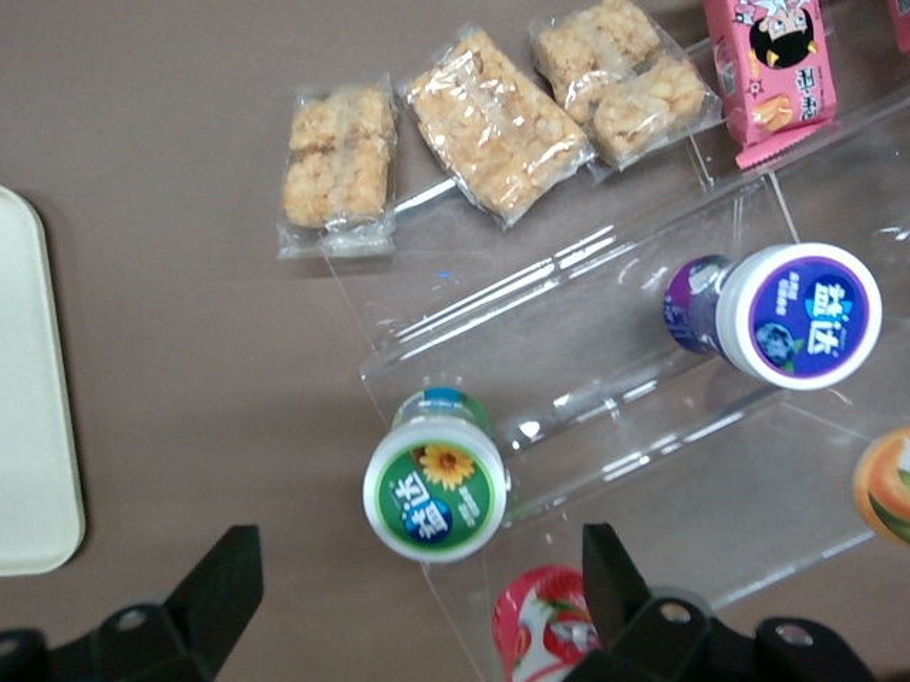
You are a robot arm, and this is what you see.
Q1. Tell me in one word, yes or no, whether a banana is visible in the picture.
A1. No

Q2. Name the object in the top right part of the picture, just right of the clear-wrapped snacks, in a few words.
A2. A pink snack packet

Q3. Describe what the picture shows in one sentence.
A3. A black two-fingered gripper is held over a brownish-grey surface with a clear plastic tray, wrapped puffed snacks, white-lidded containers and colourful packages, with part of a white object at the left.

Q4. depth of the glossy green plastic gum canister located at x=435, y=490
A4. That's 20.5 cm.

